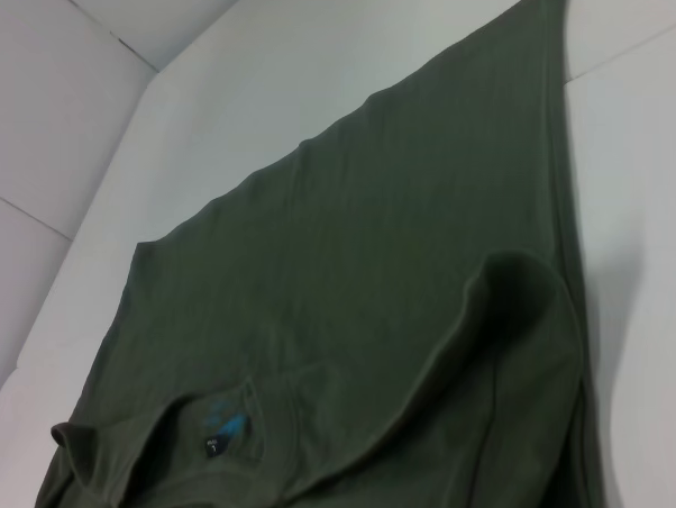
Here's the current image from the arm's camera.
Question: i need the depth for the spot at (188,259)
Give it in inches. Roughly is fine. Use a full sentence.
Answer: The depth of the spot at (188,259) is 26 inches.

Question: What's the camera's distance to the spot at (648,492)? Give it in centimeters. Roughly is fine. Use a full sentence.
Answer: The spot at (648,492) sits 24 centimeters from the camera.

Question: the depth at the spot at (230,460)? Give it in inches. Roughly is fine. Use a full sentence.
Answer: Measured from the camera, the spot at (230,460) is 17 inches away.

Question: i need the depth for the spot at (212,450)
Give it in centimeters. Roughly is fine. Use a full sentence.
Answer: The range from the camera to the spot at (212,450) is 45 centimeters.

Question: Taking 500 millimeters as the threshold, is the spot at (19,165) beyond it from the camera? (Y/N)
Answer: Y

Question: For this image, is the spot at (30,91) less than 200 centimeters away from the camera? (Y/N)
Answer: Y

